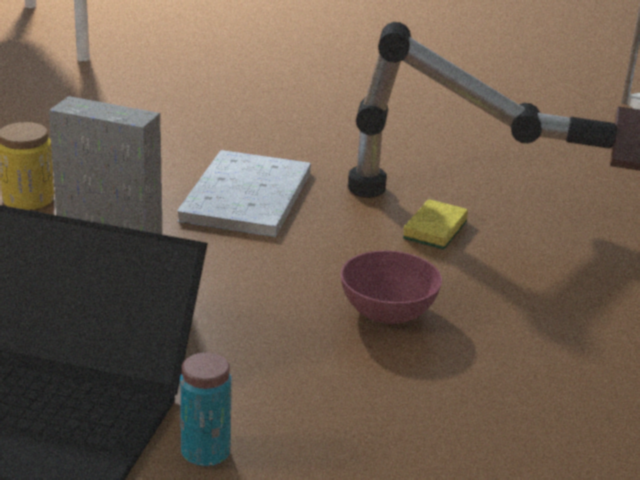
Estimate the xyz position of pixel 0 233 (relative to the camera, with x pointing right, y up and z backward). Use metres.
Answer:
(-0.434, 0.009, -1.617)

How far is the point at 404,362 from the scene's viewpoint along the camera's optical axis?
165.2 cm

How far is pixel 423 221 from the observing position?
196.2cm

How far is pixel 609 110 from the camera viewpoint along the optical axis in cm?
247.7

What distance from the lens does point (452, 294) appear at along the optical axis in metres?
1.814

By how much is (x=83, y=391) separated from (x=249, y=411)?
0.216 metres

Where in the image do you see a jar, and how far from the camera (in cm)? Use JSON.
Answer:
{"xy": [205, 409], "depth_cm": 139.3}

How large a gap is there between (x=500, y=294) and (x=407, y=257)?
6.20 inches

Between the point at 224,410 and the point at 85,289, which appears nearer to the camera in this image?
the point at 224,410

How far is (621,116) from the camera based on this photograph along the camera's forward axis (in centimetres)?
200.7

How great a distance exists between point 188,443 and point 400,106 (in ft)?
3.889

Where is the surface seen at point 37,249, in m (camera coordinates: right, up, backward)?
(-0.380, -0.013, -1.604)

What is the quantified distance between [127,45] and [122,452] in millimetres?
1428

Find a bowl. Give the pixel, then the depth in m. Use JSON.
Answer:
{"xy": [390, 285], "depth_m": 1.800}

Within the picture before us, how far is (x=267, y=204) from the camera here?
1.997 m

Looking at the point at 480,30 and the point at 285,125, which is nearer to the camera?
the point at 285,125

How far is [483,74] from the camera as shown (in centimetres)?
262.2

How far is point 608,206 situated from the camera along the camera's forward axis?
6.874ft

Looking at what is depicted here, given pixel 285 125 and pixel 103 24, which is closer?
pixel 285 125
